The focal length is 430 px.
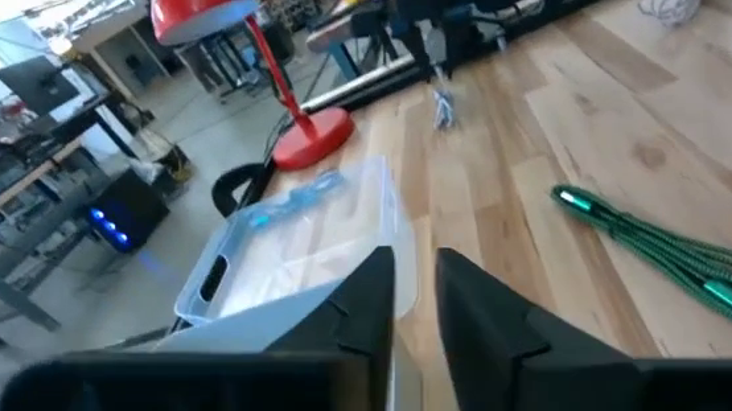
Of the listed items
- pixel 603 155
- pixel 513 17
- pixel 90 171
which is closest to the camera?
pixel 603 155

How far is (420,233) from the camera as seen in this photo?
1.366ft

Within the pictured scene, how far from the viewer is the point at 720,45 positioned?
40.9 cm

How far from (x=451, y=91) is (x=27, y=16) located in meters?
5.454

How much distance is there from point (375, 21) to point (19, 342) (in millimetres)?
4127

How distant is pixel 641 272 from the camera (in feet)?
0.883

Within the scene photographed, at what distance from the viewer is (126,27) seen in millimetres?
5172

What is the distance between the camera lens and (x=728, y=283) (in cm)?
22.9

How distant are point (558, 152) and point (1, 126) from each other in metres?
4.655

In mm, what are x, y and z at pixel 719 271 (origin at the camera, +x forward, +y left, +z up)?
(233, -200, -38)

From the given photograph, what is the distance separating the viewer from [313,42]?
5.988 ft

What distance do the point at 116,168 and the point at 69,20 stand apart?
1.915 metres

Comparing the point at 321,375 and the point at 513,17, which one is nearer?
the point at 321,375

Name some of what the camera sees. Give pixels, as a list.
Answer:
- green braided cable (657, 251)

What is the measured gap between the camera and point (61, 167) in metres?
3.793

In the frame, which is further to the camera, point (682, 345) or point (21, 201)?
point (21, 201)

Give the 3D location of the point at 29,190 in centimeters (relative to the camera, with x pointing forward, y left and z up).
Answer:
(369.7, 284.2, 12.3)

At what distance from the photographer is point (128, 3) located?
5071mm
